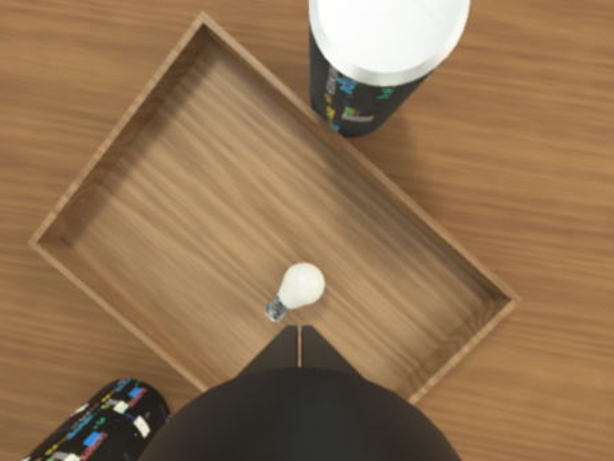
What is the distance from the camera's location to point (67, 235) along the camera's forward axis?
26.3 centimetres

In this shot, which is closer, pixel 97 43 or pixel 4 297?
pixel 97 43

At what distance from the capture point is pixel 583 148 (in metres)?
0.26

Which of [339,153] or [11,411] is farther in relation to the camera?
[11,411]

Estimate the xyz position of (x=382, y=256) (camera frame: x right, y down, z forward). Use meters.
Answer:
(0.061, 0.021, 0.261)

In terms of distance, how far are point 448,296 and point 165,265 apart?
9.32 inches

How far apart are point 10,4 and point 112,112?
11.6cm

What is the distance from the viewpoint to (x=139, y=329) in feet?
0.81

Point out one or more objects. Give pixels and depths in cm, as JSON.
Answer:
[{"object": "bulb", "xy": [296, 290], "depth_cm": 23.3}, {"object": "can", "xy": [378, 45], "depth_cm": 13.3}, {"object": "tray", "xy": [255, 210], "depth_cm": 25.9}]

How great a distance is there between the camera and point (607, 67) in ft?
0.82

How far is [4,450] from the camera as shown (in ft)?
0.94

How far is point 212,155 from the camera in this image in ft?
0.84

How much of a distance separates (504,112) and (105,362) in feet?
1.30

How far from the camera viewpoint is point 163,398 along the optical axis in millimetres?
273

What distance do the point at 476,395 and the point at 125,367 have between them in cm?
30.9

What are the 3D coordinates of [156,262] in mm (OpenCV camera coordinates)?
(-129, 28, 264)

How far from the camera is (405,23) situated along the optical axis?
13.2 cm
